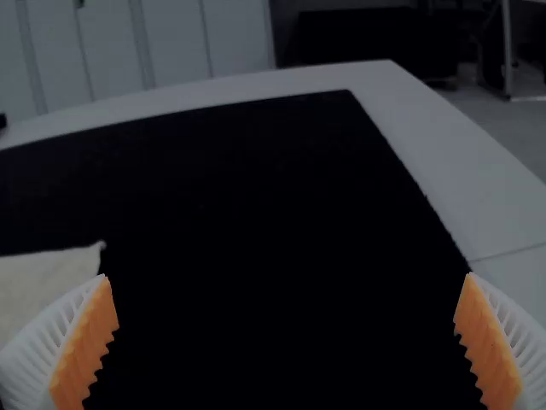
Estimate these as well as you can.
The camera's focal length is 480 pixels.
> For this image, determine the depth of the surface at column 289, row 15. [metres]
3.728
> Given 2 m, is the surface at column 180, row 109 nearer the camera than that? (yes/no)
Yes.
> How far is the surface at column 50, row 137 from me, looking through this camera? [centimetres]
83.8
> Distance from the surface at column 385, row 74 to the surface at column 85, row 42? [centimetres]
303.1
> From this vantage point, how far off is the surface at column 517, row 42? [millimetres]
4092
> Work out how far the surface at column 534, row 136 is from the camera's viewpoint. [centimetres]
264.5
